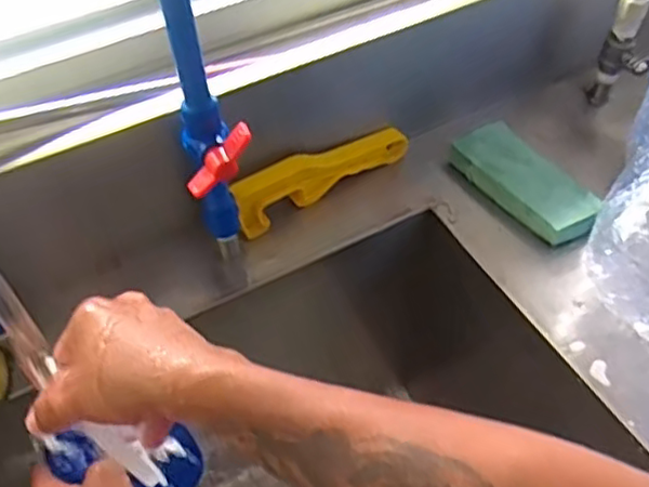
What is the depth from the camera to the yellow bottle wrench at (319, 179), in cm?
67.0
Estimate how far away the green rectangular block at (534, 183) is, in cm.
68.5
